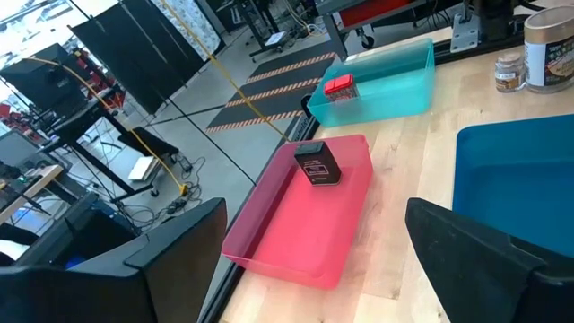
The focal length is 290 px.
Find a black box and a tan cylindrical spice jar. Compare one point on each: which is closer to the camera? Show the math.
Black box: pixel (314, 156), depth ≈ 50.3 cm
Tan cylindrical spice jar: pixel (549, 26), depth ≈ 39.4 cm
Depths: 39.4 < 50.3
Closer to the camera: tan cylindrical spice jar
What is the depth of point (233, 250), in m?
0.47
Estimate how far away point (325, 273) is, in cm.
36.6
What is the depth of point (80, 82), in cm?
260.1
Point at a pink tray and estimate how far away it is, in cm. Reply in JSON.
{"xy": [288, 241], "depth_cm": 48.9}
